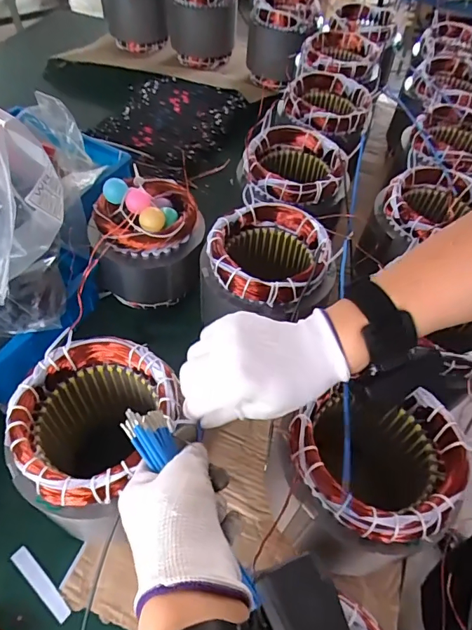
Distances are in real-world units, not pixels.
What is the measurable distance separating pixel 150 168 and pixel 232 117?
241mm

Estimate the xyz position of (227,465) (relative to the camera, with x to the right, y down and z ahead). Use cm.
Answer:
(-1.0, 16.9, 50.4)

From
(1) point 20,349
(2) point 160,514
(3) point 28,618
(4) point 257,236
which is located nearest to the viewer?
(2) point 160,514

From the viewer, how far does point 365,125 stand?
0.71 m

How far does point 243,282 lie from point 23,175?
31.9cm

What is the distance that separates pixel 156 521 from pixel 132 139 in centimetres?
76.3

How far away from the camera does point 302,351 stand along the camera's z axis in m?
0.32

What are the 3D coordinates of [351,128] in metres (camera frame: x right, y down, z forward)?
(0.186, -0.300, 0.708)

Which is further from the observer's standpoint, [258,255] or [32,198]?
[258,255]

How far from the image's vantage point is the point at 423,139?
2.147 ft

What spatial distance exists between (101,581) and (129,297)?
1.060ft

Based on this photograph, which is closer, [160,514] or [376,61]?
[160,514]

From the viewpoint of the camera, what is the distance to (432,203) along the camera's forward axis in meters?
0.63

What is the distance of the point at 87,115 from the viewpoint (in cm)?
105.3

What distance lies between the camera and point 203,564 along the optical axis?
0.22 metres

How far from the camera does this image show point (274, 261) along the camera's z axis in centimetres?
57.9

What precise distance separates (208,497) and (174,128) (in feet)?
2.56

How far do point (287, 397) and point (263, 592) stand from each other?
0.440ft

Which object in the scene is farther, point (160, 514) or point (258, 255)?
point (258, 255)

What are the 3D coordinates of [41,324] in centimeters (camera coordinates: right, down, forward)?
(-21.9, 1.1, 49.2)

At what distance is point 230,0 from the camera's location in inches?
40.60

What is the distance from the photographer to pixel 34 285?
484mm

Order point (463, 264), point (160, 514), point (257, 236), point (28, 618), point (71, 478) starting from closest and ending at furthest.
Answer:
point (160, 514), point (463, 264), point (71, 478), point (28, 618), point (257, 236)
